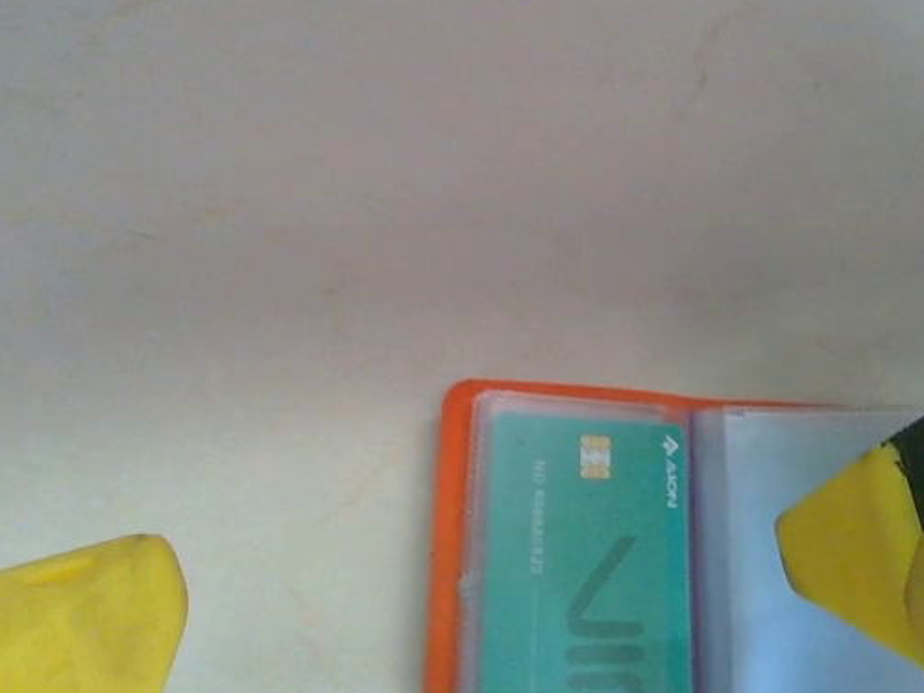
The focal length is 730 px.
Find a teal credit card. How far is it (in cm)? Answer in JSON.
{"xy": [586, 656], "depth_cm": 17.3}
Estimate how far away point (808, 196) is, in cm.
24.3
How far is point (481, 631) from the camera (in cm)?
17.0
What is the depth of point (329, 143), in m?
0.21
